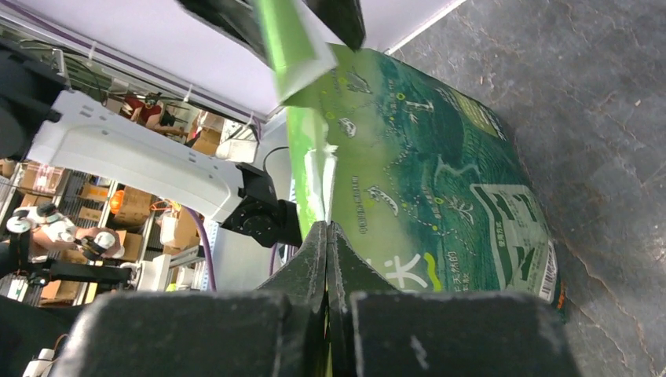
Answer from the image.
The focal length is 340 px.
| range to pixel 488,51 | 36.1 cm |
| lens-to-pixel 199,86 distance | 71.3 cm |
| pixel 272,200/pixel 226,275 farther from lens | pixel 226,275 |
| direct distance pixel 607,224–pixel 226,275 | 68.3 cm |
